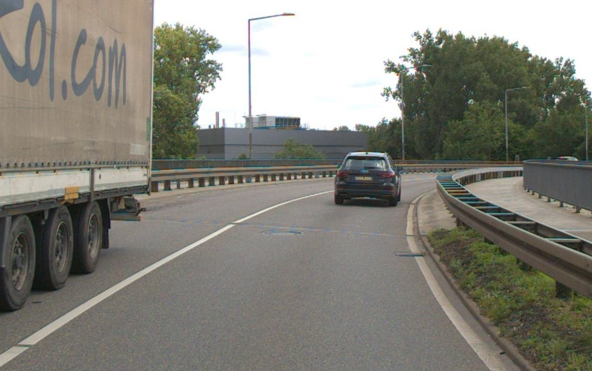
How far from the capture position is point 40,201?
870 cm

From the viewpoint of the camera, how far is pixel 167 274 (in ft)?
38.4

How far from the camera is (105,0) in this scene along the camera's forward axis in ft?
36.5

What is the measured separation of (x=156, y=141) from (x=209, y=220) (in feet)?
19.0

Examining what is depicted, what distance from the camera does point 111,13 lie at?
11.4 metres

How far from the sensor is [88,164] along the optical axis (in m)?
10.4

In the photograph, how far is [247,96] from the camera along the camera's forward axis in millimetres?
50885

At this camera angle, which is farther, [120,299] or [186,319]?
[120,299]

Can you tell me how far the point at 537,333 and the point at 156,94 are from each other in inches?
328

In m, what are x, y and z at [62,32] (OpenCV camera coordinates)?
(-2.38, -1.48, 9.32)

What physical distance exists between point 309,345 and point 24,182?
9.48 ft

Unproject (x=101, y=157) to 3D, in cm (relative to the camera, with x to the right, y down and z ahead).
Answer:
(-231, -31, 1091)

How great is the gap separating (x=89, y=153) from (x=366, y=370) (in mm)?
4739

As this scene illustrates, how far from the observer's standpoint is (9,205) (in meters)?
7.85

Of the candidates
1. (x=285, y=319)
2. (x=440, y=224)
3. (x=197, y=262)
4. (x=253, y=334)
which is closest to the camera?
(x=253, y=334)

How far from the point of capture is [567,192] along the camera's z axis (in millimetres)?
22059

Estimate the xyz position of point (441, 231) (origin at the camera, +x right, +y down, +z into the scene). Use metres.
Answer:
(2.54, 0.76, 16.08)

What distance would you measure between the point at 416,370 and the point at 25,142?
395cm

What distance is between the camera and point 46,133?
8.92 meters

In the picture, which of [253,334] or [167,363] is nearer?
[167,363]

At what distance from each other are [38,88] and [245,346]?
3104 millimetres

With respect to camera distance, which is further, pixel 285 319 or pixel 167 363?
pixel 285 319

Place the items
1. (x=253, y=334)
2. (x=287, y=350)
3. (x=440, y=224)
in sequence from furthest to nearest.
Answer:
(x=440, y=224) → (x=253, y=334) → (x=287, y=350)
